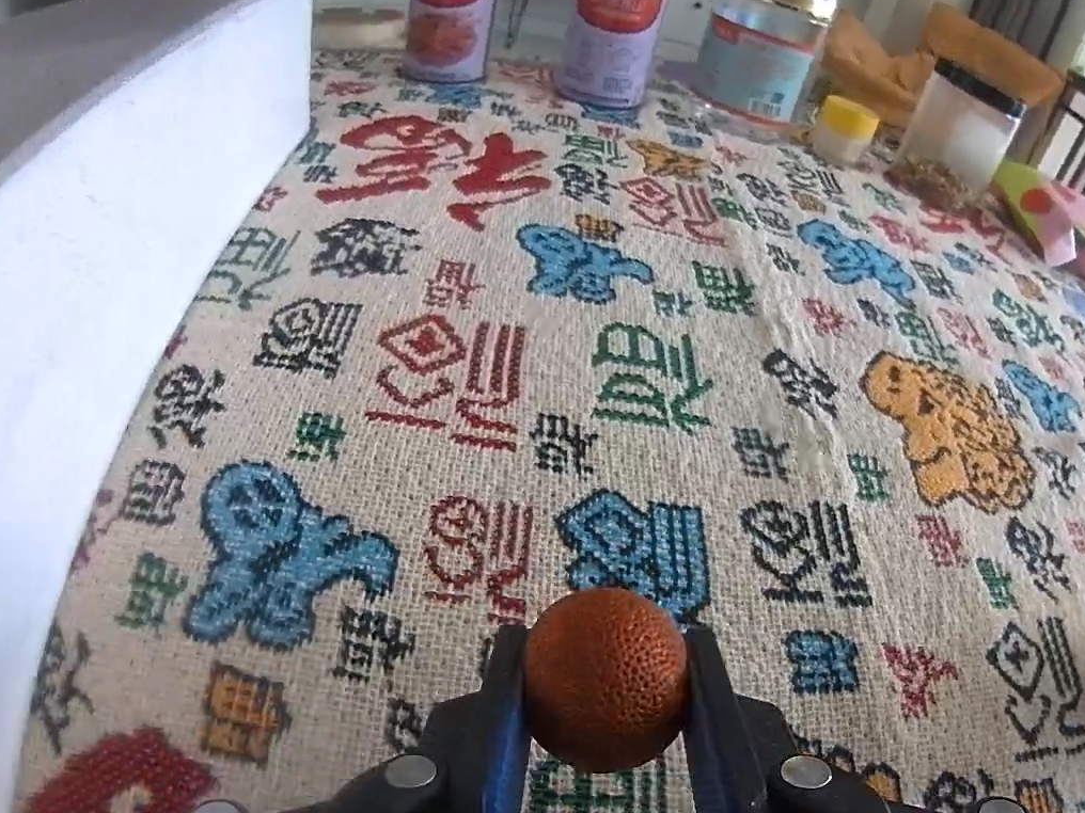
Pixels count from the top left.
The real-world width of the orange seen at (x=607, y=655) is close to 2.6 centimeters.
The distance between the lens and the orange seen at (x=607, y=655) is 10.2 centimeters.
